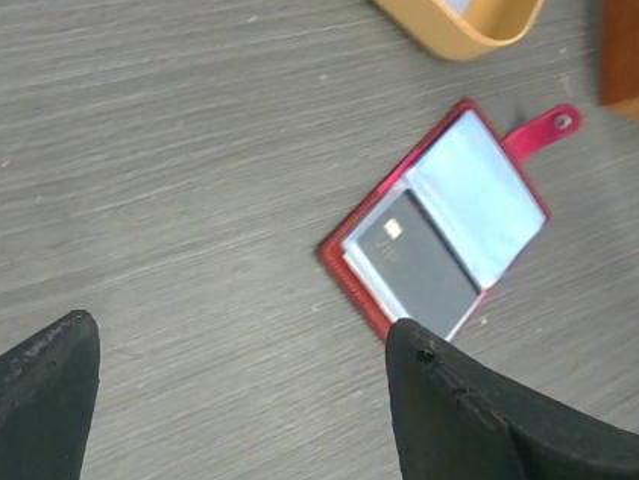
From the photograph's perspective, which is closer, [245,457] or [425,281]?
[245,457]

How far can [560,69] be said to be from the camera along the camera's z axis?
0.496 metres

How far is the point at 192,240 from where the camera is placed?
345 millimetres

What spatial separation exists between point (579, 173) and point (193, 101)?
0.969 feet

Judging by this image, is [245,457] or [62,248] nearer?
[62,248]

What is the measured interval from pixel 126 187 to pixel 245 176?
67 millimetres

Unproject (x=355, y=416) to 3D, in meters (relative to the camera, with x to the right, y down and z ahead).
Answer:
(0.020, 0.104, 0.388)

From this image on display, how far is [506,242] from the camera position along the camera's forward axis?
44.3 cm

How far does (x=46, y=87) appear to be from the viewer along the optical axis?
313 mm

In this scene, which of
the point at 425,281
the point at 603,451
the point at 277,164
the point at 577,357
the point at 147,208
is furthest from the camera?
the point at 577,357

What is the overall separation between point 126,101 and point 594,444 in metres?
0.305

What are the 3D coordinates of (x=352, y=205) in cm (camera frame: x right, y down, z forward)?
(1.9, -2.0, 39.8)

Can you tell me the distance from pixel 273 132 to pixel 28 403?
29.1 cm

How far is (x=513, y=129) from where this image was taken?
1.535ft

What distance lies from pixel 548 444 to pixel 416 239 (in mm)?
333

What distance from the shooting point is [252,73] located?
0.371 metres

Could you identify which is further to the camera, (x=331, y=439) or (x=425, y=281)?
(x=425, y=281)

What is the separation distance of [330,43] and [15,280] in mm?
226

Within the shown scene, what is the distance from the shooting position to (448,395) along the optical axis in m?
0.103

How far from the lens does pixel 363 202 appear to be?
399mm

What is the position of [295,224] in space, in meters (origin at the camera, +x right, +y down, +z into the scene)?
(-0.015, -0.009, 0.377)

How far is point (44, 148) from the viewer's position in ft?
1.018

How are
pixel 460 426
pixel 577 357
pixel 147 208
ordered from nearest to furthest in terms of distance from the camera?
pixel 460 426 < pixel 147 208 < pixel 577 357
